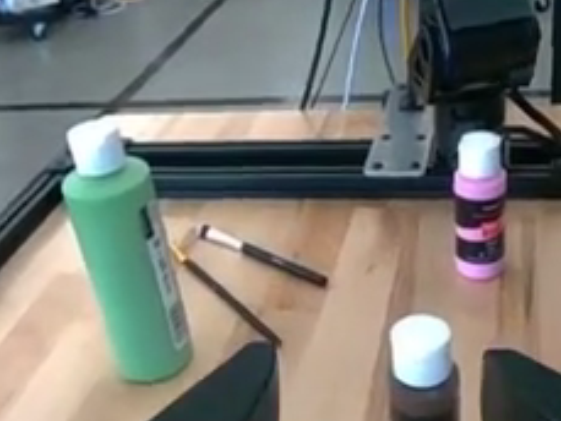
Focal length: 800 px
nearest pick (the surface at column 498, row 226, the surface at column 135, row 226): The surface at column 135, row 226
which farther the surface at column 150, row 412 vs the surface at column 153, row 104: The surface at column 153, row 104
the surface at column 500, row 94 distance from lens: 60.6 cm
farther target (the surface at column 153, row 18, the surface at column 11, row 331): The surface at column 153, row 18
